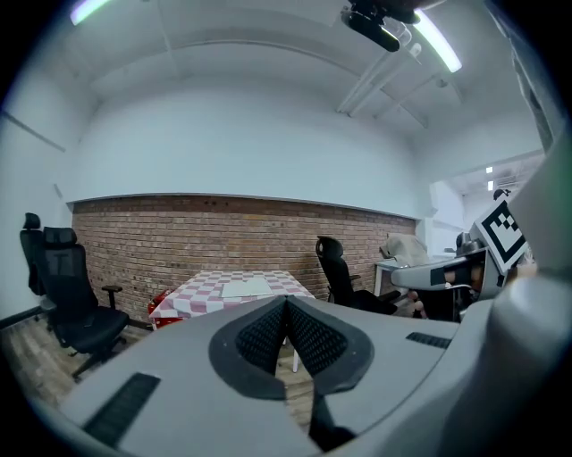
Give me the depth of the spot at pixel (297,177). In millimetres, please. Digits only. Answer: 1223
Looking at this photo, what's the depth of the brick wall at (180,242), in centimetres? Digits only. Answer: 105.5
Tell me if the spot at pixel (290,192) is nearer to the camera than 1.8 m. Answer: Yes.
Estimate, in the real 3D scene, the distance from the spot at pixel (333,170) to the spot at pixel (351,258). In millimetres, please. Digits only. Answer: 1027
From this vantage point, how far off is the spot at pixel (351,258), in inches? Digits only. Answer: 59.0
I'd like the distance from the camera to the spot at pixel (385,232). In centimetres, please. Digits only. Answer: 168.5
